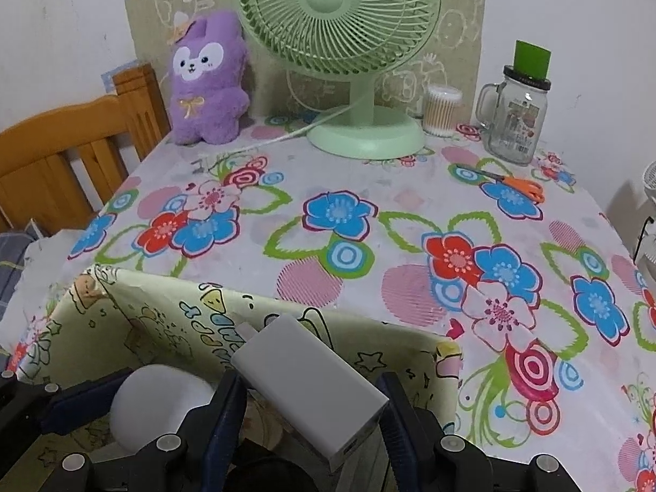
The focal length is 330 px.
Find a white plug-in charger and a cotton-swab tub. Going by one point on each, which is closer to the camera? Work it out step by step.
White plug-in charger: pixel (307, 385), depth: about 9.4 cm
Cotton-swab tub: pixel (442, 108), depth: about 40.8 cm
Compare the depths: 9.4 < 40.8
Closer: white plug-in charger
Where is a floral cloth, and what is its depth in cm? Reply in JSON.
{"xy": [367, 250], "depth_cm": 29.0}
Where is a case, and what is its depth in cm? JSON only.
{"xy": [152, 401], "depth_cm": 12.7}
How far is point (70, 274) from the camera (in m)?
0.300
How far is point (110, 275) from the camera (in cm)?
15.3
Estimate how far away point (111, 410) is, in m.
0.127
